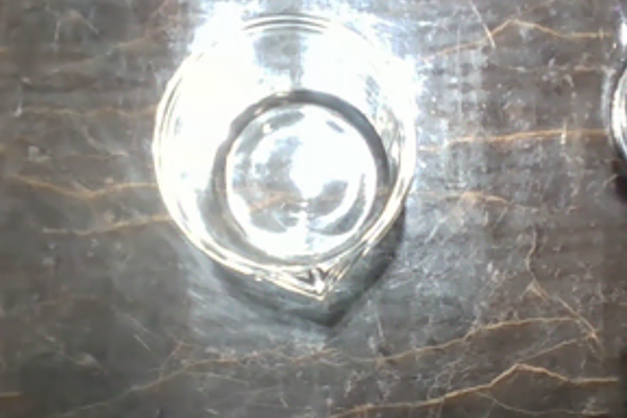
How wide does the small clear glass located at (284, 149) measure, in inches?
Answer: 4.4
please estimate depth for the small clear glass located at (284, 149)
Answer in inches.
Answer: 16.6
